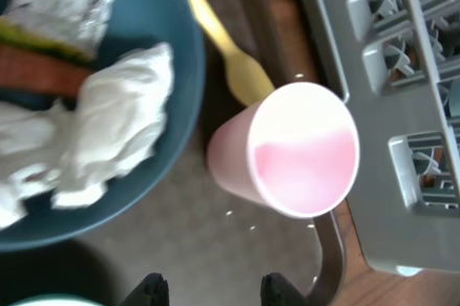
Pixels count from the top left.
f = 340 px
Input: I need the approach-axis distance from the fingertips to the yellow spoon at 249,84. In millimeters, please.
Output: Around 196 millimeters forward.
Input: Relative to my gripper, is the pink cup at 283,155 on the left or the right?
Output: From what I can see, right.
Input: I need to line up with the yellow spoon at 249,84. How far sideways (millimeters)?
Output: Best guess: 30 millimeters right.
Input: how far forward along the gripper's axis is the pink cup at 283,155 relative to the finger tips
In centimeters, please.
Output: Still 16 centimeters.
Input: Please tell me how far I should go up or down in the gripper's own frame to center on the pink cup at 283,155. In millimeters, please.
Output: You'd move 28 millimeters down.
